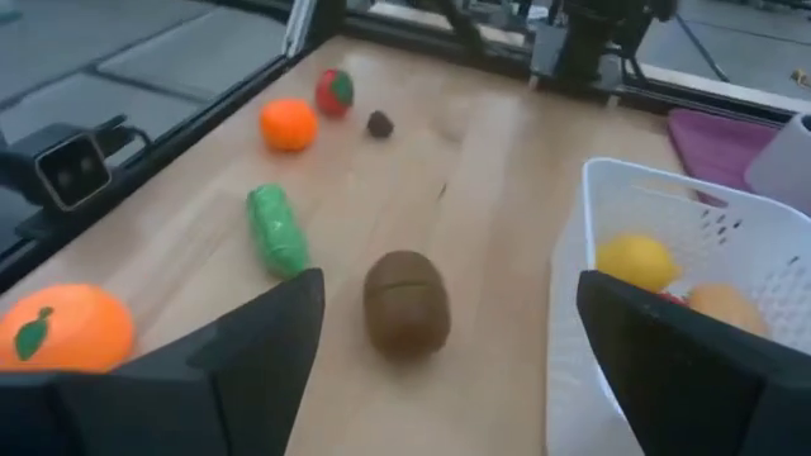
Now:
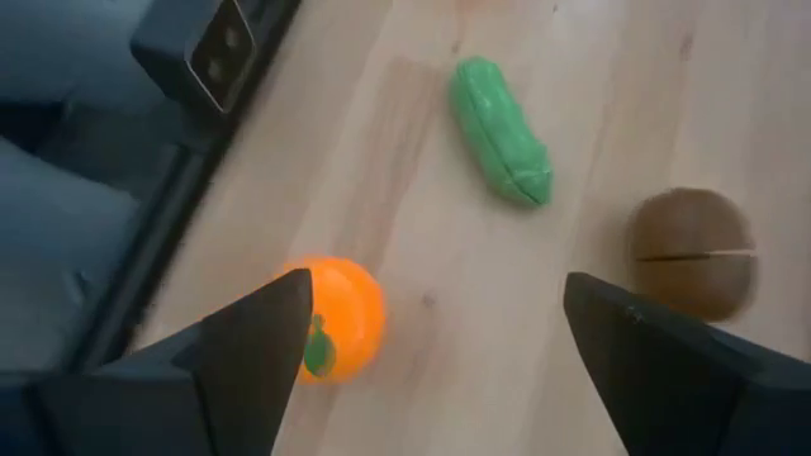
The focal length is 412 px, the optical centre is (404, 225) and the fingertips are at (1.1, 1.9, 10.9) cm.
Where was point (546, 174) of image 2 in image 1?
[297, 249]
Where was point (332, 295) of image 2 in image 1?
[70, 299]
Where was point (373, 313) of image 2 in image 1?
[106, 322]
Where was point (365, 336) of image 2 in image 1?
[82, 329]
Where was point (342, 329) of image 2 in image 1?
[65, 321]
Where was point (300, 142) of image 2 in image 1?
[128, 238]
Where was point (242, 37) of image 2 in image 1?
[97, 166]
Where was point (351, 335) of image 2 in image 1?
[70, 325]
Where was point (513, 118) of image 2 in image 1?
[284, 217]
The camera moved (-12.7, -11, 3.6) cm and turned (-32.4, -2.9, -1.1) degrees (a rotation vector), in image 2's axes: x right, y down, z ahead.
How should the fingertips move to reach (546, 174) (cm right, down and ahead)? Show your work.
Match in image 1: (297, 249)
Lens distortion: small
Corrected for the turn = (297, 249) rotated by (32.4, 2.9, 1.1) degrees = (308, -5)
Disparity in x = 308 - 546 = -238 px
Pixels from centre = 308 - 404 = -96 px
Depth = (focal length × move right - pixels from centre × move ahead) / disparity = (412 × (-12.7) - (-96) × 3.6) / (-238) = (-5232.4 - (-345.6)) / (-238) = -4886.8 / (-238) = 20.5 cm
Right of the camera = (x - centre x) × depth / focal length = (546 - 404) × 20.5 / 412 = 7.1 cm
Down from the camera = (y - centre y) × depth / focal length = (174 - 225) × 20.5 / 412 = -2.5 cm
From the fingertips = (right, down, depth) - fingertips = (7.1, -2.5, 20.5) - (1.1, 1.9, 10.9) = (6.0, -4.4, 9.6) cm
Between the fingers? no
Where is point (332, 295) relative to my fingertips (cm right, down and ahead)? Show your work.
Match in image 1: (70, 299)
Lens distortion: small
Corrected for the turn = (70, 299) rotated by (32.4, 2.9, 1.1) degrees = (84, 52)
Disparity in x = 84 - 332 = -248 px
Pixels from centre = 84 - 404 = -320 px
Depth = (focal length × move right - pixels from centre × move ahead) / disparity = (412 × (-12.7) - (-320) × 3.6) / (-248) = (-5232.4 - (-1152)) / (-248) = -4080.4 / (-248) = 16.5 cm
Right of the camera = (x - centre x) × depth / focal length = (332 - 404) × 16.5 / 412 = -2.9 cm
Down from the camera = (y - centre y) × depth / focal length = (295 - 225) × 16.5 / 412 = 2.8 cm
From the fingertips = (right, down, depth) - fingertips = (-2.9, 2.8, 16.5) - (1.1, 1.9, 10.9) = (-4.0, 0.9, 5.6) cm
Between the fingers? no
